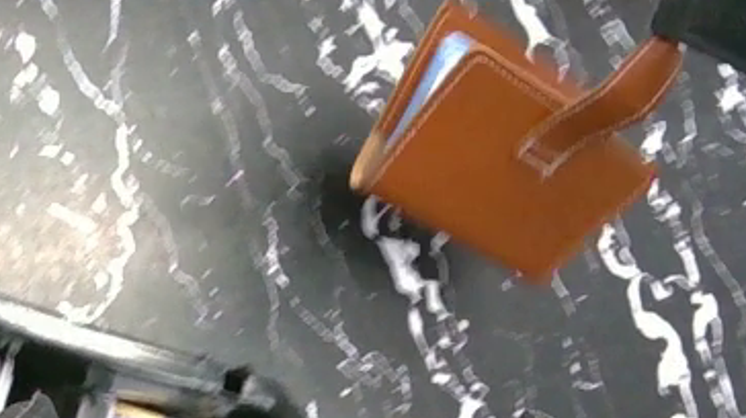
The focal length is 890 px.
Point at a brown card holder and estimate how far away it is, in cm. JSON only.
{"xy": [507, 169], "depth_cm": 34.2}
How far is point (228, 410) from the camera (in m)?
0.28
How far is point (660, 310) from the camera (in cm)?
48.0
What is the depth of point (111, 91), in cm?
34.4
